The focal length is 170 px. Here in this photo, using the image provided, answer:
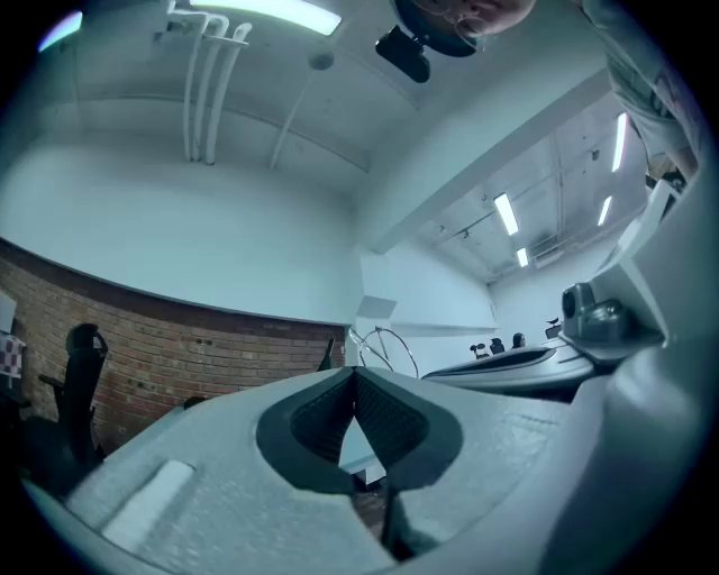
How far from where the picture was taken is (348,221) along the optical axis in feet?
6.584

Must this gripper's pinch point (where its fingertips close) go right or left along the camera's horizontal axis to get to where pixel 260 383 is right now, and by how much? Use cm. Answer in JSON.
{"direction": "left", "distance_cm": 68.2}

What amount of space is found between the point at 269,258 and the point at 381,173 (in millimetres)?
1481

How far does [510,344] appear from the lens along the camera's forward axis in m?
4.159

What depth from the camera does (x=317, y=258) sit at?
1520 mm

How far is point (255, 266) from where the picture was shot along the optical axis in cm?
114.7

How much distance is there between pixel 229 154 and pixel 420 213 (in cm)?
210.2

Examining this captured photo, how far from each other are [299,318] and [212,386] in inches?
30.09

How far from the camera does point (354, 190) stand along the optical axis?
2.108 metres

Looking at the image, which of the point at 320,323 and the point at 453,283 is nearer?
the point at 320,323

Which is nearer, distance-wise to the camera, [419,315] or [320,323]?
[320,323]

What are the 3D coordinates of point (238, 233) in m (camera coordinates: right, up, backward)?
(-0.944, 0.421, -1.147)

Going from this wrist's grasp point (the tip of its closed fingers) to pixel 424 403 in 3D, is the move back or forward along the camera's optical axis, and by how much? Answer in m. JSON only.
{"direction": "back", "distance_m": 0.052}

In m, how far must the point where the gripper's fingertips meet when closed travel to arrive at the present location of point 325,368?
1.054

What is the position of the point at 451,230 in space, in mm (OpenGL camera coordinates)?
(1798, 1075, -2961)

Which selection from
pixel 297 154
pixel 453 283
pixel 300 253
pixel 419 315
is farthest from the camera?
pixel 453 283

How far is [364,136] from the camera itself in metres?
1.595

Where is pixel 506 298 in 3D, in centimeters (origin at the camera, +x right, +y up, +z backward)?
(491.1, -40.2, -457.9)

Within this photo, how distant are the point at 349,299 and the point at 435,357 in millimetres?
1672

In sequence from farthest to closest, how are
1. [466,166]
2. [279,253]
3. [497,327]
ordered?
[497,327] → [279,253] → [466,166]

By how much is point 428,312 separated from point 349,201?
6.273ft

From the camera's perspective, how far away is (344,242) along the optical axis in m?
1.820

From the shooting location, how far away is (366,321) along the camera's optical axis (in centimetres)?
149.1

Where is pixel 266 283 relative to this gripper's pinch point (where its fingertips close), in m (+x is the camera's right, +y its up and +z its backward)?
(-0.678, 0.072, -1.046)

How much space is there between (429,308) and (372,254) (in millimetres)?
1315

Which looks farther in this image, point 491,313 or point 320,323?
point 491,313

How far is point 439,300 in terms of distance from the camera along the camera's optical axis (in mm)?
2638
